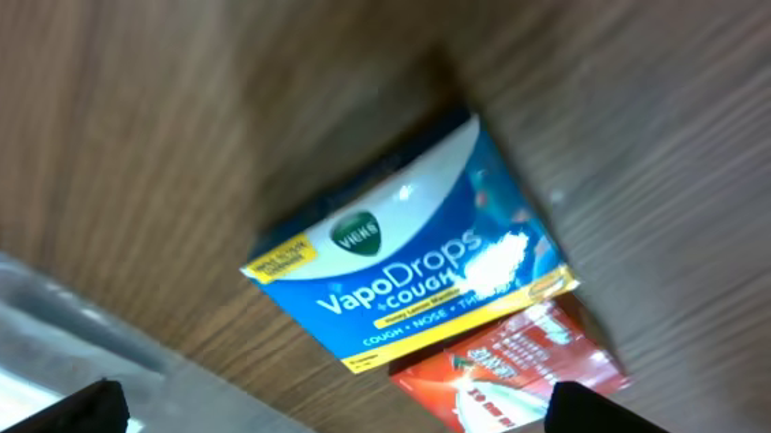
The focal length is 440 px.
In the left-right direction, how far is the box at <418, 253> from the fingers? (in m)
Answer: right: 0.033 m
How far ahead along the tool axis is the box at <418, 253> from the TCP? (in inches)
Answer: about 3.2 in
